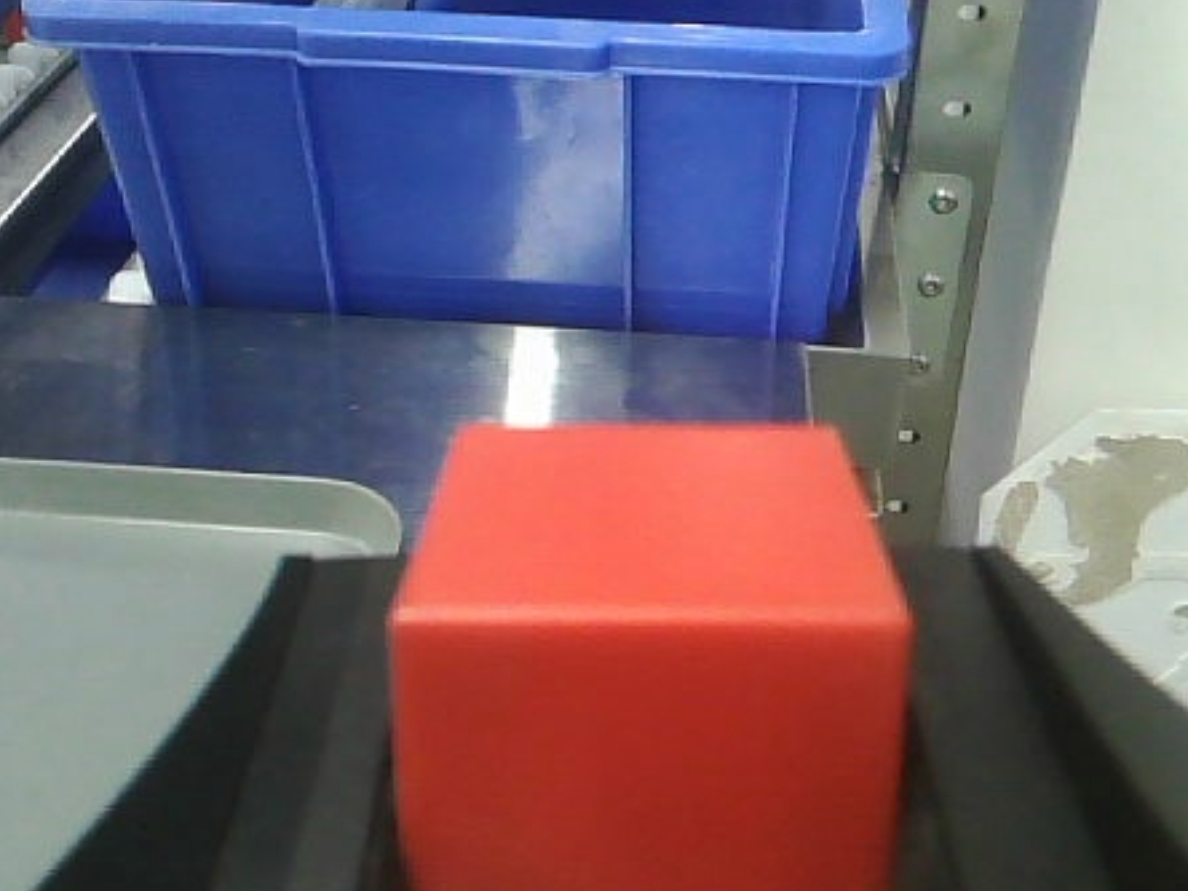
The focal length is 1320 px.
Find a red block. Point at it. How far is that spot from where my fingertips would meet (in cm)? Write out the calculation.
Where the fingertips would meet: at (639, 613), depth ≈ 12.0 cm
Red block: at (648, 702), depth ≈ 8.1 cm
Ahead = object depth − fingertip depth = 8.1 − 12.0 = -3.9 cm
Right of the fingertips ≈ 0.1 cm
Down from the fingertips ≈ -0.5 cm
Distance = √(ahead² + right² + down²) = √((-3.9)² + 0.1² + (-0.5)²) = 3.9 cm
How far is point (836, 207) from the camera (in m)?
0.556
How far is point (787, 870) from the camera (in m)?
0.086
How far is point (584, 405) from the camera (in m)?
0.528
